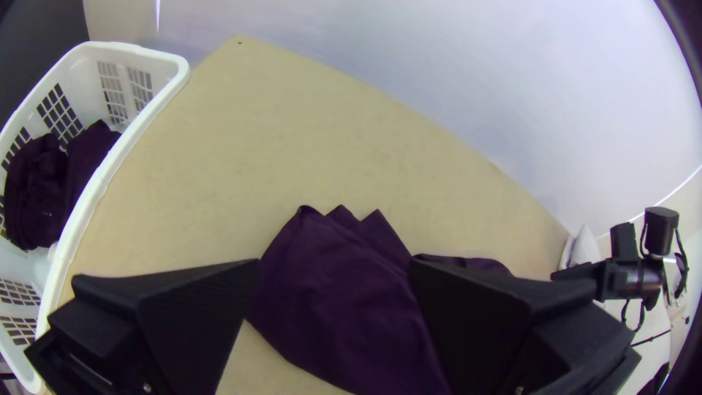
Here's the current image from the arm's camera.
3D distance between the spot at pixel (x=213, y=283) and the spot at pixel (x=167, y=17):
80 cm.
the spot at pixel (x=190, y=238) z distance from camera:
22 cm.
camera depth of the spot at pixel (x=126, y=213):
20 cm.
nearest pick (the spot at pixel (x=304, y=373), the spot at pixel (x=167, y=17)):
The spot at pixel (x=304, y=373).
